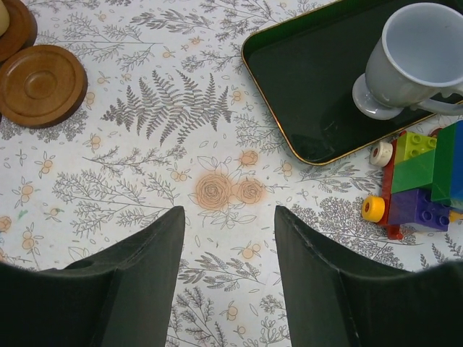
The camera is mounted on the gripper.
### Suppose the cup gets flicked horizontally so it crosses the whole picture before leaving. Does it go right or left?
Left.

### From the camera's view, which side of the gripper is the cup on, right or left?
Right.

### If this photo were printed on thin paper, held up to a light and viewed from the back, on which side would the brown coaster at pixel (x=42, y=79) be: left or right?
Right.

